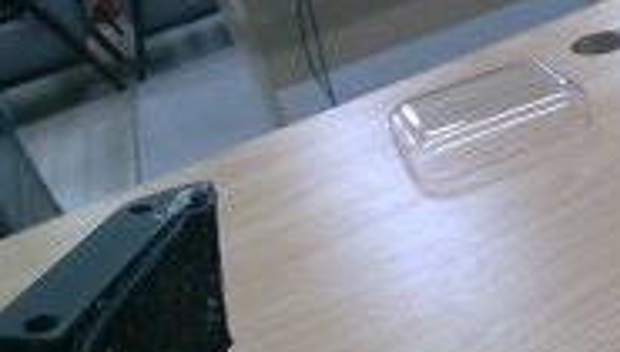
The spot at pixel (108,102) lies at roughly 3.18 m from the camera.
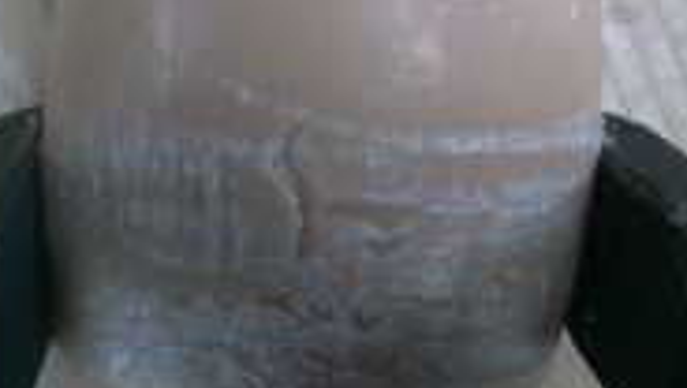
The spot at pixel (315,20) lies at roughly 0.06 m from the camera.
